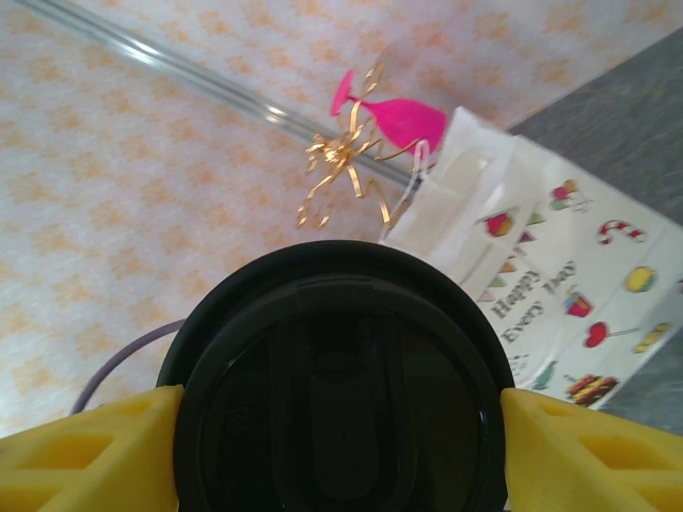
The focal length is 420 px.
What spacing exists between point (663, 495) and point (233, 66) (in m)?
0.892

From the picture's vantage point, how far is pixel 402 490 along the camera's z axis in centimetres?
8.1

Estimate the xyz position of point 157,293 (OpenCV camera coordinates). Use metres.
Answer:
(-0.342, 0.075, 0.754)

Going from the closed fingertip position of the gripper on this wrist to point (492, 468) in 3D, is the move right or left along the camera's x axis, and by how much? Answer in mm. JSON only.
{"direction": "right", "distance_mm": 31}

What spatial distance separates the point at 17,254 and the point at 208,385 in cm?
78.3

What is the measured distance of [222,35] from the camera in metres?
0.742

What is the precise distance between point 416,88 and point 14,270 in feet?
2.448

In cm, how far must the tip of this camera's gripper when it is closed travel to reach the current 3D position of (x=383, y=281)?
3.0

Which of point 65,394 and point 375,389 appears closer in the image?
point 375,389

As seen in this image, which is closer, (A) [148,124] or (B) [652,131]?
(B) [652,131]

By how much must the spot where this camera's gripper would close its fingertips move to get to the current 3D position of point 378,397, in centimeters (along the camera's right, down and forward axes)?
(0.6, -0.6, -1.0)

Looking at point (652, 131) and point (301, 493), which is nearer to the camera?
point (301, 493)

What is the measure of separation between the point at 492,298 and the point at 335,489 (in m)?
0.286

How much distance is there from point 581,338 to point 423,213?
0.182 meters

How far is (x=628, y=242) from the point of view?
331 millimetres

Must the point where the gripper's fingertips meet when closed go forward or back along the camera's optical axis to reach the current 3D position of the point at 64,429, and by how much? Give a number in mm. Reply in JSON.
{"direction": "back", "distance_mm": 23}

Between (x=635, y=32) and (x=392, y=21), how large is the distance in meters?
0.330

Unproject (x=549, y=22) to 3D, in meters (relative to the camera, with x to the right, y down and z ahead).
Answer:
(0.280, -0.316, 0.569)

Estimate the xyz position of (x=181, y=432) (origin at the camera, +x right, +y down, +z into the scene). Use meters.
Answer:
(-0.033, 0.036, 0.083)

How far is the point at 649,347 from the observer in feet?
1.321

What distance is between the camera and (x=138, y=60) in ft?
2.653

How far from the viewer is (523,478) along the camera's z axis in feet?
0.261

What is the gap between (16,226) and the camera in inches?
26.86

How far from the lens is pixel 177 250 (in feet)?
2.566

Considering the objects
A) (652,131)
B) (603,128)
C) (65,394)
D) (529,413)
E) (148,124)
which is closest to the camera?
(529,413)

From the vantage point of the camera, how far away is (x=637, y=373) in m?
0.417

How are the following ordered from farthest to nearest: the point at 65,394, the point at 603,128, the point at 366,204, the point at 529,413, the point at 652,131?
the point at 366,204
the point at 65,394
the point at 603,128
the point at 652,131
the point at 529,413
